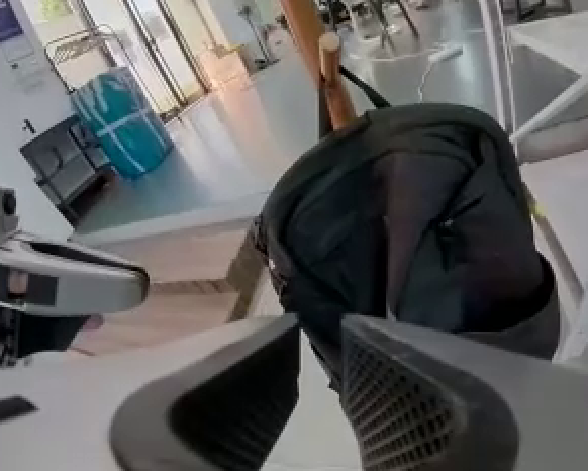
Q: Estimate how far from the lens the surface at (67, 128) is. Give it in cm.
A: That's 243.7 centimeters.
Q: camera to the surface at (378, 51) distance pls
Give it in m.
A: Close to 2.359 meters.
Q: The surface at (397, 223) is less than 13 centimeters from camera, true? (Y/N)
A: N
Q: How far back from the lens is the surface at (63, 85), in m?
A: The camera is 2.456 meters from the surface at (63, 85).
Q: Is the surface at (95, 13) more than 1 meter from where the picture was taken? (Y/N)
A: Y
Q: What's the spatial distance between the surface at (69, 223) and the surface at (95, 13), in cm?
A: About 286.3 centimeters apart.
